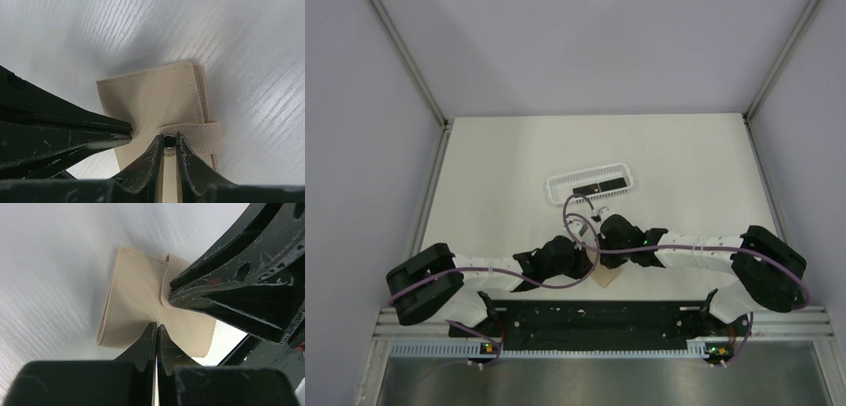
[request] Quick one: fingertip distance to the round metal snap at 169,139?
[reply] 1.9 centimetres
